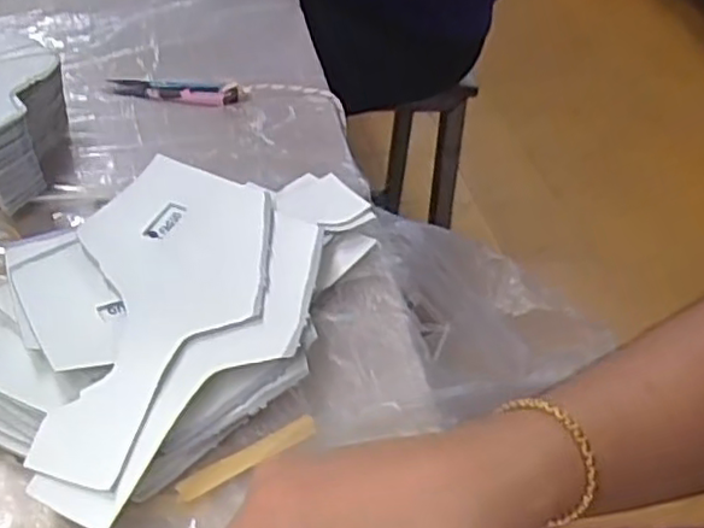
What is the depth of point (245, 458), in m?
0.346
